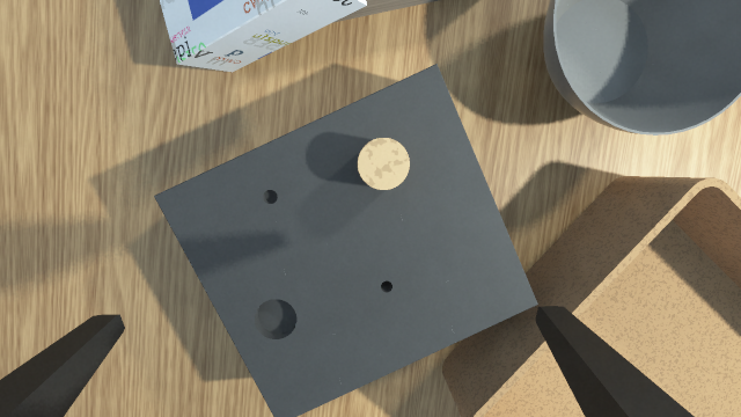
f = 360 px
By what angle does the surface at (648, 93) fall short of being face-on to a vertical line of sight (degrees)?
Around 57°.
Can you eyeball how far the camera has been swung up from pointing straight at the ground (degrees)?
Around 7°.
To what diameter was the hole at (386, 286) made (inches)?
Around 0.2 in.
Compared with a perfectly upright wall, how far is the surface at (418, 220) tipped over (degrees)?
Around 90°.
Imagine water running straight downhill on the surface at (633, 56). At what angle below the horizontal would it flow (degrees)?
Around 0°.
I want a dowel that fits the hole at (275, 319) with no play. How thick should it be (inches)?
Around 0.7 in.
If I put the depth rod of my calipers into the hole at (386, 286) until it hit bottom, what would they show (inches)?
Around 0.4 in.
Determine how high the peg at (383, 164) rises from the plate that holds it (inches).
Around 0.7 in.
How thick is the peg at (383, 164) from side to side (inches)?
Around 0.8 in.
